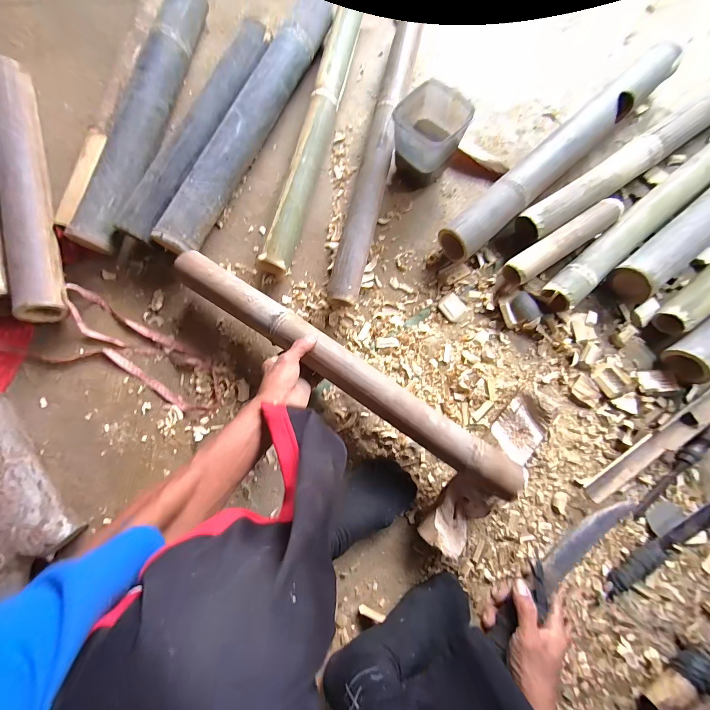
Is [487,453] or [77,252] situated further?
[77,252]

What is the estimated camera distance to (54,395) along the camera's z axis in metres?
0.58

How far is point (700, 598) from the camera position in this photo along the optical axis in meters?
0.48

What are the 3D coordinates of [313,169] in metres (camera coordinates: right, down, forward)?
(-0.081, -0.358, 0.612)

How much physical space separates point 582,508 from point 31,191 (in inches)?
43.61

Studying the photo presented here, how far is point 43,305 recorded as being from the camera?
53.9 cm

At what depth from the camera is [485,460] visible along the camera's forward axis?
45.2cm

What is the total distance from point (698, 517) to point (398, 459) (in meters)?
0.49

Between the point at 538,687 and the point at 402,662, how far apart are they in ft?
0.62

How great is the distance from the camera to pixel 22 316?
0.53 m

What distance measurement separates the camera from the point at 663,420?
0.53 m

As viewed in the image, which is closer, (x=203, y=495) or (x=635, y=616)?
(x=203, y=495)

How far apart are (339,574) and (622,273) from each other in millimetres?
712

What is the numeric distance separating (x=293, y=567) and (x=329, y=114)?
734 mm

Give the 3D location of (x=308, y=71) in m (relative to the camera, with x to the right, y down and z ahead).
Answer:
(-0.096, -0.586, 0.655)

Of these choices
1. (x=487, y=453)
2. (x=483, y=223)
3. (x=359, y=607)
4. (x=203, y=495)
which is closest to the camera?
(x=203, y=495)

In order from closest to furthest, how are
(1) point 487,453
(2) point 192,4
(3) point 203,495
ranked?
1. (3) point 203,495
2. (1) point 487,453
3. (2) point 192,4

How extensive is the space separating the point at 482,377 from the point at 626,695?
49.8cm

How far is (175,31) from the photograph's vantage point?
61.5 cm

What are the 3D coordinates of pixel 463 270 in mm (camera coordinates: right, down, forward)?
(209, -163, 607)

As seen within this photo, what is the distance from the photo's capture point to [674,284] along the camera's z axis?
1.988 feet

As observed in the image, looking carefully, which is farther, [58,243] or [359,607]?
[58,243]

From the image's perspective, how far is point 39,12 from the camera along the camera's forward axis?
2.161 feet
